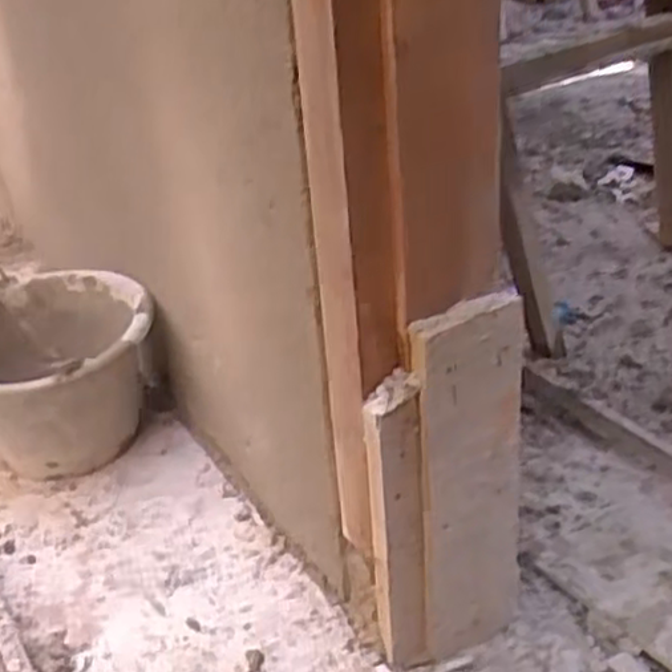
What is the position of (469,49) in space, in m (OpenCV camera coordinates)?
(0.087, -0.186, 0.600)

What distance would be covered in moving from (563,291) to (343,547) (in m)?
0.982

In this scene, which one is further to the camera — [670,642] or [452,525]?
[670,642]

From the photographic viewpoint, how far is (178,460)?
1.032 metres

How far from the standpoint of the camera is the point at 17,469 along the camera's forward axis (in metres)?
1.052

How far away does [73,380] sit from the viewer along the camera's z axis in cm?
91.5

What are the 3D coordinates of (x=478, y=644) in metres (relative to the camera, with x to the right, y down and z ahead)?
(0.127, 0.274, 0.813)

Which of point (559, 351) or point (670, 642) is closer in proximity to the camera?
point (670, 642)

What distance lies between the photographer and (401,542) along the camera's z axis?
0.731 m

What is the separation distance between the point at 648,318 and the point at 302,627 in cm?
94.8

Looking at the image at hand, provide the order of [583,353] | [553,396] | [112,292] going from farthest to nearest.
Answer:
1. [583,353]
2. [553,396]
3. [112,292]

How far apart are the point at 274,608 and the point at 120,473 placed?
0.276 metres

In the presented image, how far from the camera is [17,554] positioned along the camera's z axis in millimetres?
927

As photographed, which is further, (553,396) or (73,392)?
(553,396)

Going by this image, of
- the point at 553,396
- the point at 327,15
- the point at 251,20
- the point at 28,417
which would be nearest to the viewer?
the point at 327,15

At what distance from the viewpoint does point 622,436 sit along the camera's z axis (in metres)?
1.186

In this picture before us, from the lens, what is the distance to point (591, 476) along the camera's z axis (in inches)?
43.96

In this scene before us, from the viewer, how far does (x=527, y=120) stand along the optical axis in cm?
249.0

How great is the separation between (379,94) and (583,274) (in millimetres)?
1190

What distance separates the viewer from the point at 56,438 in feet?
3.261

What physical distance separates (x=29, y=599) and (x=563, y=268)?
1171 mm

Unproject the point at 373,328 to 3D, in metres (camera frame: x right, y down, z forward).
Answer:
(0.027, -0.005, 0.663)

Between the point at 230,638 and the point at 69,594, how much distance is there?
0.176 meters
